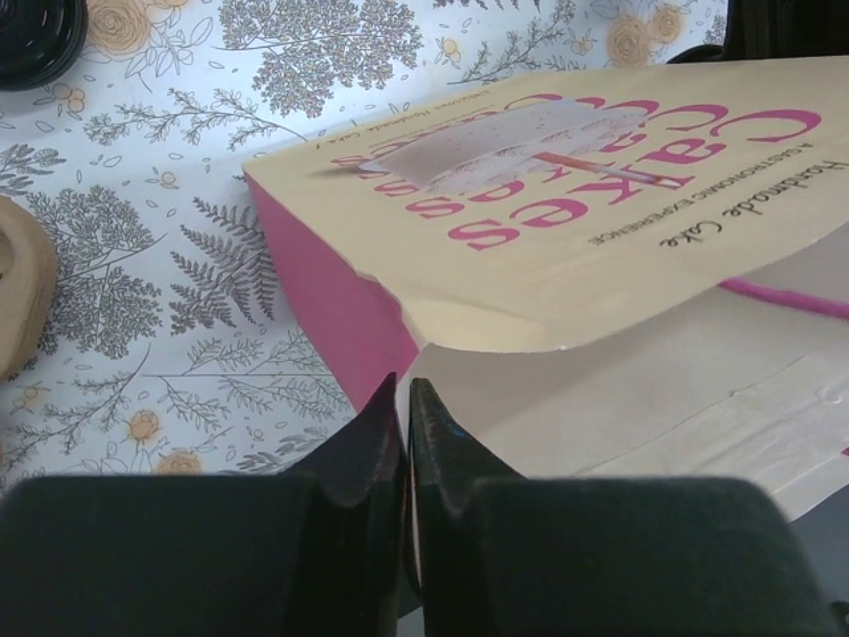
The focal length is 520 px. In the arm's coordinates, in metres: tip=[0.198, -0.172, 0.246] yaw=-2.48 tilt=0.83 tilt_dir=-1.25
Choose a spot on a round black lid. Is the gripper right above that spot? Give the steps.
Round black lid: at (43, 32)
Going straight down, the gripper lands at: (300, 314)
Gap right in the picture ≈ -0.134 m
Gap up in the picture ≈ 0.153 m
Picture right, in the arm's axes = (cos(yaw), sin(yaw)) = (cos(-2.48), sin(-2.48)) = (-0.789, -0.614)
Picture up, in the arm's axes = (-sin(yaw), cos(yaw)) = (0.614, -0.789)
Move = gap right × picture right + gap up × picture up = -0.134 × (-0.789, -0.614) + 0.153 × (0.614, -0.789) = (0.200, -0.038) m
New position = tip + move = (0.198, -0.172) + (0.200, -0.038) = (0.398, -0.210) m
Distance to move = √(0.200² + (-0.038)²) = 0.204 m
Lined up (within 0.02 m)? 0.204 ≥ 0.02, so no
